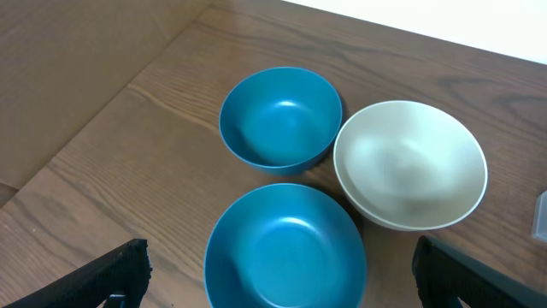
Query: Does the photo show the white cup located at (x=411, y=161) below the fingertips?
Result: no
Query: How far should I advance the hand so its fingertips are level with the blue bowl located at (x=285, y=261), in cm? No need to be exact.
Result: 18 centimetres
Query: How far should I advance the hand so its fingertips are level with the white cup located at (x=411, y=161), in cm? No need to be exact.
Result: 27 centimetres
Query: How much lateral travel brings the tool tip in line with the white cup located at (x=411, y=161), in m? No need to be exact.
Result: right 0.19 metres
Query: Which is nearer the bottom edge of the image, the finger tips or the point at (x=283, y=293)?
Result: the point at (x=283, y=293)
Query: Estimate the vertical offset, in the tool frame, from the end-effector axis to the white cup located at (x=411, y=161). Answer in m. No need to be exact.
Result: down 0.11 metres
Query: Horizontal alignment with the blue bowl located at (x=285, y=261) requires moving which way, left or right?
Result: right
